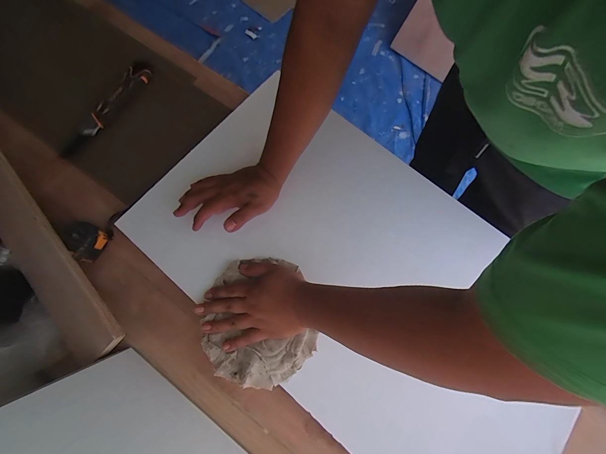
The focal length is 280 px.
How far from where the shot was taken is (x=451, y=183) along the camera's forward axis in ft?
1.715

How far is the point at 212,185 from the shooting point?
1.514 ft

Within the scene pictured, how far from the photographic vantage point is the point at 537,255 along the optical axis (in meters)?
0.149

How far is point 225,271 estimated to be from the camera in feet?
1.490

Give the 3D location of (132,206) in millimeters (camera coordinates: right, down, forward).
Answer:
(-295, -35, 491)

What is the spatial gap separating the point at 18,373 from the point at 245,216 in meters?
0.387

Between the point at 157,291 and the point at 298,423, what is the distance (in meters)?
0.306

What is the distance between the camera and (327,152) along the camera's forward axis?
2.050 ft

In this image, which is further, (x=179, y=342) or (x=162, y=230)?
(x=162, y=230)

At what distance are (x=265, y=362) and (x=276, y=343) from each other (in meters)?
0.029

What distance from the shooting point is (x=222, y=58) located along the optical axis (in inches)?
53.34

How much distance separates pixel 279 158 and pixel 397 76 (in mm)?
1247

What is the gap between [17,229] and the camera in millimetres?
445

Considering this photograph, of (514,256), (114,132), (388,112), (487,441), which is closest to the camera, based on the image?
(514,256)

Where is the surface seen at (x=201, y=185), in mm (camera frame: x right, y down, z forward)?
(-169, -70, 471)

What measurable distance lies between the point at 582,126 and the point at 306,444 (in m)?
0.487

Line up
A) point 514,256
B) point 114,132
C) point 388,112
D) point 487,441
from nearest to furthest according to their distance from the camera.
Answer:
point 514,256, point 487,441, point 114,132, point 388,112

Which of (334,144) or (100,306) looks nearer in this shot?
(100,306)

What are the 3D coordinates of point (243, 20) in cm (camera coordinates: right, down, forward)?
(-29.1, -101.4, 139.1)

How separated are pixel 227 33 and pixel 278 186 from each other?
1.296 meters

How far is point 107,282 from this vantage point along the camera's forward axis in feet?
1.598

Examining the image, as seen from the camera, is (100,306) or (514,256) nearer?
(514,256)

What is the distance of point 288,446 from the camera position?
0.427 m
